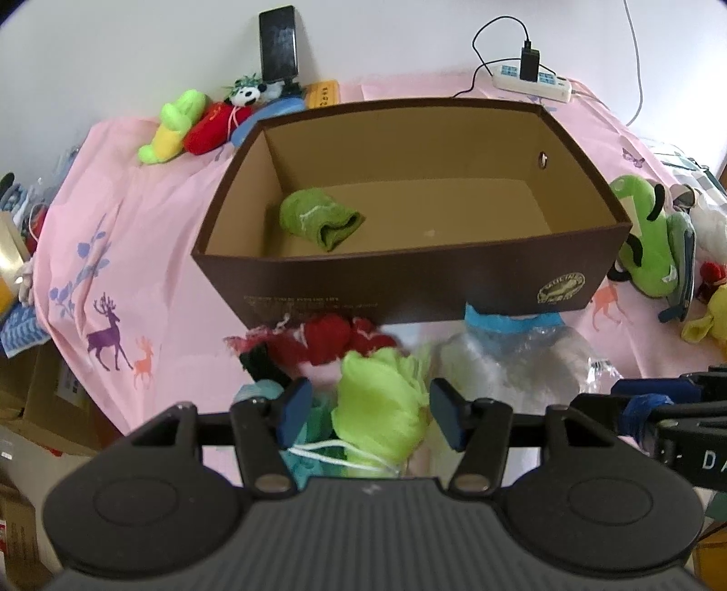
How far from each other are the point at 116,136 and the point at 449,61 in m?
0.75

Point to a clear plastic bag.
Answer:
(513, 358)

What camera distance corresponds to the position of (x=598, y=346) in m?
0.25

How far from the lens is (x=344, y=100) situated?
1.816 feet

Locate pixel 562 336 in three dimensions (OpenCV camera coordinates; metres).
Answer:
(0.161, 0.029, 0.259)

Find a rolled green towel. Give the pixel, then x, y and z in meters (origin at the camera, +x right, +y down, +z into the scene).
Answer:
[317, 218], at (-0.056, -0.082, 0.318)

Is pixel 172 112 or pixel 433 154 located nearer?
pixel 433 154

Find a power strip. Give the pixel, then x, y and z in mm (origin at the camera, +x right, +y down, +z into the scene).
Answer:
(529,87), at (309, -433, 525)

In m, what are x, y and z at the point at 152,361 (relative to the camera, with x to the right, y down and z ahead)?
(-0.303, 0.080, 0.383)

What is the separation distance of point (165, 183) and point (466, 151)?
0.49 meters

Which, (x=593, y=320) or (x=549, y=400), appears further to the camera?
(x=593, y=320)

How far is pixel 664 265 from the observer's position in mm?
235

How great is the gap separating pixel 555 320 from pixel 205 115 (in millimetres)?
724

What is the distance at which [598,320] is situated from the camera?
0.27 m

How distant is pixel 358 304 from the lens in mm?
249

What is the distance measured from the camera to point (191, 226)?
0.40 m

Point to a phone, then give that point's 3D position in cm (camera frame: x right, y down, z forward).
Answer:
(278, 43), at (-18.2, -48.8, 48.1)

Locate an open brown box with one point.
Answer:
[409,282]

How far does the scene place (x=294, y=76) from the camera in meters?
0.52

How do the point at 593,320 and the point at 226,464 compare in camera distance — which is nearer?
the point at 226,464

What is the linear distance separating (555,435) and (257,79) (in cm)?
70.2

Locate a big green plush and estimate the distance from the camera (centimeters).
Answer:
[649,237], 24.4 centimeters

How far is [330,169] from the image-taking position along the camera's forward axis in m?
0.38
